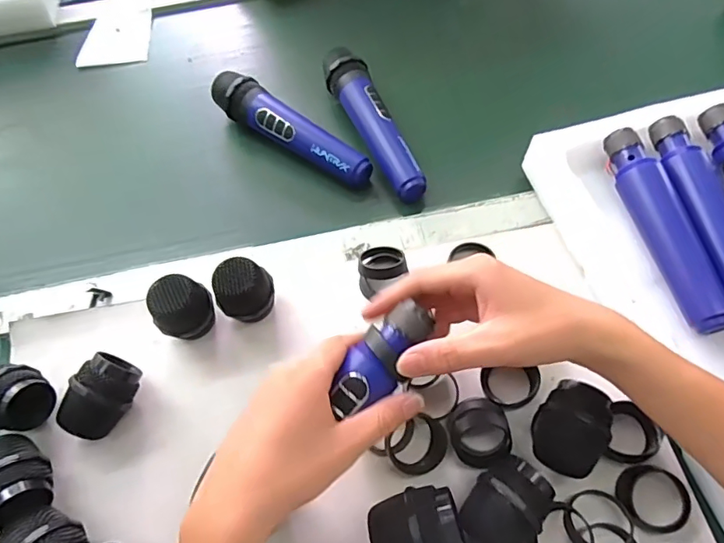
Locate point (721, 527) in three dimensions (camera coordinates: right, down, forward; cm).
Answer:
(25.0, 17.8, 34.6)

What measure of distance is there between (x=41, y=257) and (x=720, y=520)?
2.027ft

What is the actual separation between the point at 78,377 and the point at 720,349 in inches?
19.28

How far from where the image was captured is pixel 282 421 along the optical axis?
27.5 centimetres

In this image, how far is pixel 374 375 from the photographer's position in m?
0.308

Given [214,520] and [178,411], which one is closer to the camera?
[214,520]

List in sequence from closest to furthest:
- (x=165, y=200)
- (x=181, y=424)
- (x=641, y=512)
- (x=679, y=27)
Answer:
(x=641, y=512) < (x=181, y=424) < (x=165, y=200) < (x=679, y=27)

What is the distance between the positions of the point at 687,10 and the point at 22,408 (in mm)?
805

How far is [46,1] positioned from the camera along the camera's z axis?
0.647 metres

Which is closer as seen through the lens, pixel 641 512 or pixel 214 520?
pixel 214 520

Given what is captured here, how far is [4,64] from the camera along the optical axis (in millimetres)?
638

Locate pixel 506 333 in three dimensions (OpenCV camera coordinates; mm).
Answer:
(86, 37, 296)

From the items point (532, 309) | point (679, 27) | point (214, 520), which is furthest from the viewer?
point (679, 27)

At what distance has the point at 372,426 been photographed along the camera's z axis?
11.66 inches

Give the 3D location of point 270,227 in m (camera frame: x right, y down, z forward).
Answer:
(-0.098, -0.047, 0.532)

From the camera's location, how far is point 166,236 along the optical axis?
20.41 inches

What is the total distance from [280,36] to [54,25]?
0.309m

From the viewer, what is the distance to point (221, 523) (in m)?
0.254

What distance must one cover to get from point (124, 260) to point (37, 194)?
0.142 metres

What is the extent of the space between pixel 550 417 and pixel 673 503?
0.104m

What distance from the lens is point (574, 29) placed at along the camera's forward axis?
62.2 centimetres

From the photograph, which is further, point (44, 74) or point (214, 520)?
point (44, 74)

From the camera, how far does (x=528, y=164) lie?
0.483 meters
